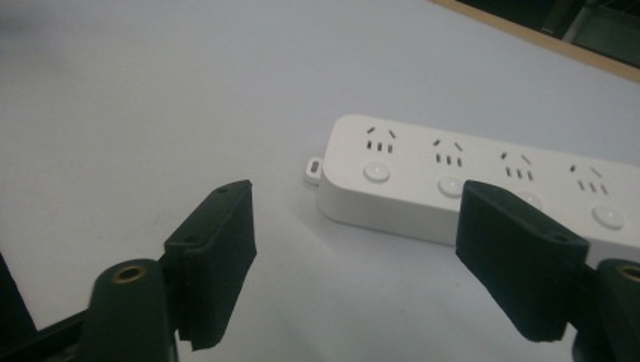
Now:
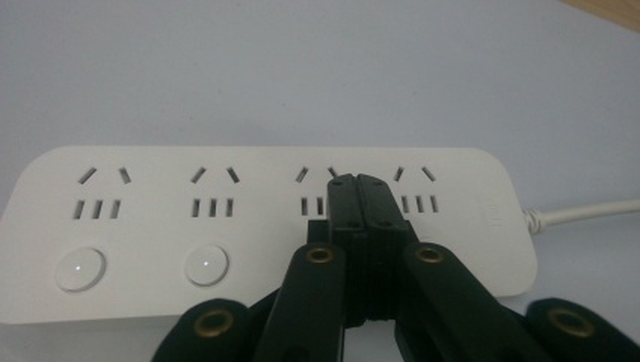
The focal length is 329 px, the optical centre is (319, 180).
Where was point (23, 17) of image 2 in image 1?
[295, 60]
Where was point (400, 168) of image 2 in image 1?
[573, 165]
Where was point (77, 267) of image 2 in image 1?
[376, 169]
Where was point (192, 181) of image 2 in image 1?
[433, 145]
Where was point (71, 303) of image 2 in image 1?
[374, 186]
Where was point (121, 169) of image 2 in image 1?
[389, 131]
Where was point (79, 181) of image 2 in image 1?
[367, 132]
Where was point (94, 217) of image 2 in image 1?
[378, 150]
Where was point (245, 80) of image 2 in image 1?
[435, 112]
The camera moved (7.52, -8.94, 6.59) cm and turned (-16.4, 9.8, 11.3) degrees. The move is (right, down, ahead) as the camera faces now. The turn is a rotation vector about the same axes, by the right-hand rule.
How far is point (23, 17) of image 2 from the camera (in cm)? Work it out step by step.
In image 1: (295, 60)
Lens distortion: small
Corrected for the turn = (295, 60) rotated by (16.4, -9.8, -11.3) degrees = (189, -55)
Disparity in x = 189 − 23 = 166 px
Pixels from centre = 189 − 319 = -130 px
Depth = (focal length × move right − pixels from centre × move ahead) ÷ disparity = (329 × 7.52 − (-130) × 6.59) ÷ 166 = (2474.08 − (-856.7)) ÷ 166 = 3330.78 ÷ 166 = 20.1 cm
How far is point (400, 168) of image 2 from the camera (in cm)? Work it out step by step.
In image 1: (573, 165)
Lens distortion: small
Corrected for the turn = (573, 165) rotated by (16.4, -9.8, -11.3) degrees = (491, 30)
Disparity in y = 30 − 168 = -138 px
Pixels from centre = 30 − 180 = -150 px
Depth = (focal length × move down − pixels from centre × move ahead) ÷ disparity = (329 × (-8.94) − (-150) × 6.59) ÷ (-138) = (-2941.26 − (-988.5)) ÷ (-138) = -1952.76 ÷ (-138) = 14.2 cm
